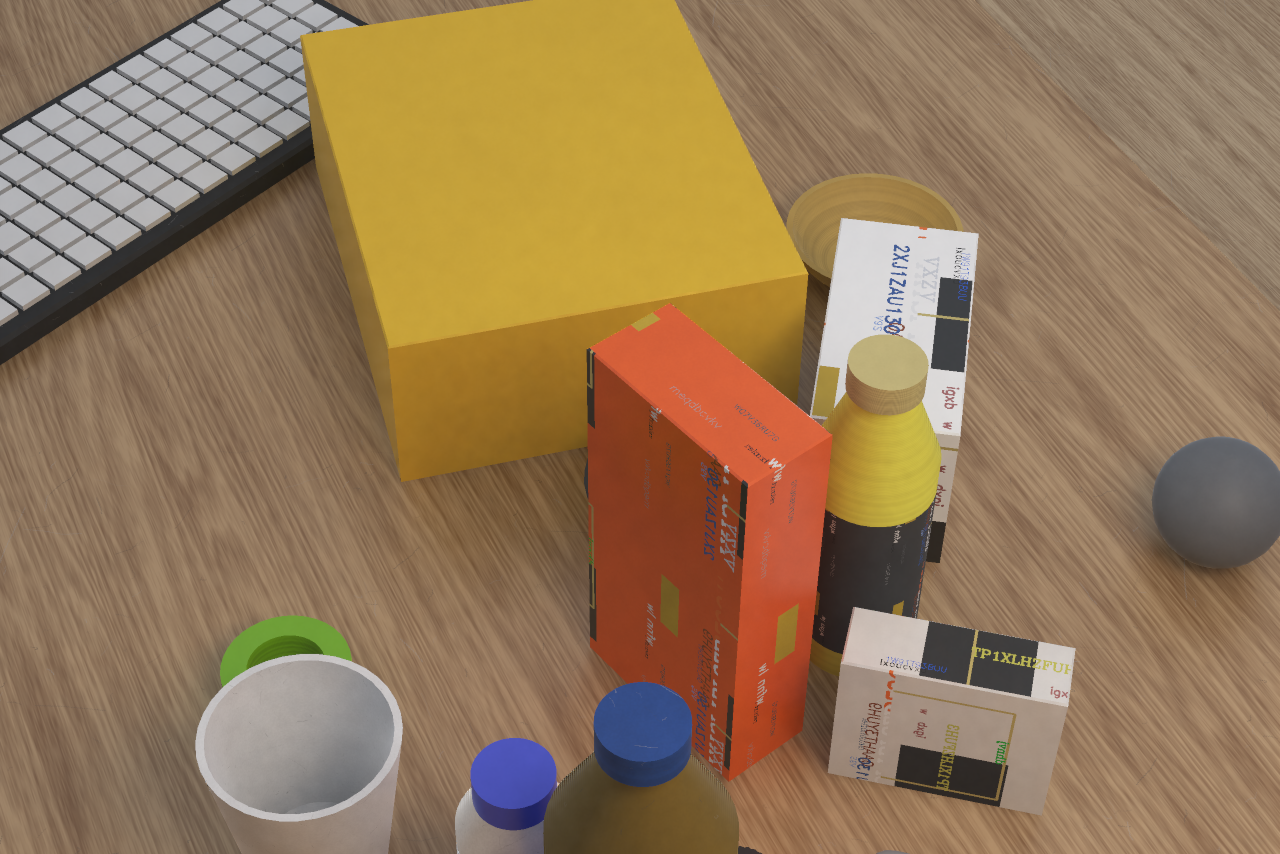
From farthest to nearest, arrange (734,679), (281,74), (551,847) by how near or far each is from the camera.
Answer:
(281,74) → (734,679) → (551,847)

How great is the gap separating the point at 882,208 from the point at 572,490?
0.24m

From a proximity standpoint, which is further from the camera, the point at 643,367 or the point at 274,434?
the point at 274,434

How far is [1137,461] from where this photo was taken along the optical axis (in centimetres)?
100.4

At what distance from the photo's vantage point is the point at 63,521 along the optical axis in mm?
973

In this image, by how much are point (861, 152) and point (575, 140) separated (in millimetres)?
196

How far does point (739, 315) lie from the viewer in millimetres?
973

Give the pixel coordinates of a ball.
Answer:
(1218, 502)

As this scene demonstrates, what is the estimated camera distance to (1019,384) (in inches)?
40.88

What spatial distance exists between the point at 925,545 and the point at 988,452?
14.5 centimetres

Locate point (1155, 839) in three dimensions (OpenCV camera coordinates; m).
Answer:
(0.201, 0.161, 0.862)

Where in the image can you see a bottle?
[876,493]

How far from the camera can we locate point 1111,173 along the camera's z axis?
1.15 m

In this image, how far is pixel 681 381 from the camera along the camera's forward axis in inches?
31.08

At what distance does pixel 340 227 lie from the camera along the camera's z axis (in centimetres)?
106.0

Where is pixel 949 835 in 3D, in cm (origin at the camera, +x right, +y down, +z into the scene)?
(12.1, 16.0, 86.2)

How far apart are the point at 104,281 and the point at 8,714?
0.826 feet

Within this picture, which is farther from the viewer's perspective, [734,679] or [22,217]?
[22,217]

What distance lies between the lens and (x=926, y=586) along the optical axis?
95.1 cm
